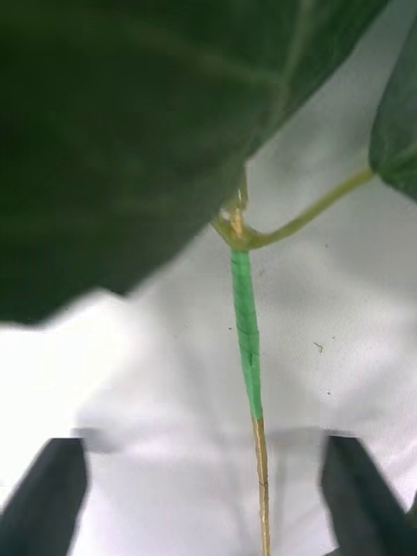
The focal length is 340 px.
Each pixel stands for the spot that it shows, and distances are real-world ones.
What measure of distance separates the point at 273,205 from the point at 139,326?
0.046 meters

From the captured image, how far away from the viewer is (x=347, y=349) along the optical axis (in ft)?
0.299

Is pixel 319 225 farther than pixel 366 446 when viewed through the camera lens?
No

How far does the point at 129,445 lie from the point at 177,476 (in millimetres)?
21

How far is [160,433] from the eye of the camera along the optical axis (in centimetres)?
10.6

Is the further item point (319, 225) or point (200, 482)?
point (200, 482)

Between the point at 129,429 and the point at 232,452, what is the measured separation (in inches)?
1.32

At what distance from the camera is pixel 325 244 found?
80 millimetres

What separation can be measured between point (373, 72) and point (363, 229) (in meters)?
0.032

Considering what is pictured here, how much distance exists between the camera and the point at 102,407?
0.102m

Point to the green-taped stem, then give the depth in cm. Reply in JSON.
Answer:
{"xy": [246, 330], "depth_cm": 9.0}

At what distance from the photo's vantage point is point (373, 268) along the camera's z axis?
8.2 cm

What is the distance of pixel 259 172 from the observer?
74mm

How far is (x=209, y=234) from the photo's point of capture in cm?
8.1

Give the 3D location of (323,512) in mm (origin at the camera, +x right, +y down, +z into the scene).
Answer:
(41, 82, 119)

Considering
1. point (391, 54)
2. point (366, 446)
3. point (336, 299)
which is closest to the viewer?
point (391, 54)

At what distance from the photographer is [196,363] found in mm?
94

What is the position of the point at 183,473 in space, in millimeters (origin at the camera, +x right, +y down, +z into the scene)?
(-8, 65, 113)

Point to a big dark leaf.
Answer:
[114,131]
